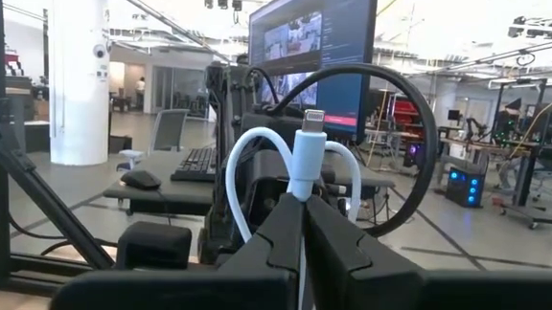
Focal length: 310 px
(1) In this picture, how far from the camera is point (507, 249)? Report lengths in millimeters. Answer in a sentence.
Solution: The range from the camera to point (507, 249) is 3199 millimeters.
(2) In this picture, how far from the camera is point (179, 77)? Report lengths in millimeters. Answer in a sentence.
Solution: The range from the camera to point (179, 77) is 5059 millimeters.
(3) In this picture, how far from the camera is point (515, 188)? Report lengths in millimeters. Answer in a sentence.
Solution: The range from the camera to point (515, 188) is 4519 millimeters.
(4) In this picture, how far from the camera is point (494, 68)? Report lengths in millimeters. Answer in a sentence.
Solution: The range from the camera to point (494, 68) is 5044 millimeters.
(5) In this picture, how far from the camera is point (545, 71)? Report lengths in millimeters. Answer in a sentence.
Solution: The range from the camera to point (545, 71) is 4866 millimeters.
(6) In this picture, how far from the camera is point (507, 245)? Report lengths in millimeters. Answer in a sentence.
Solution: The range from the camera to point (507, 245) is 3283 millimeters.
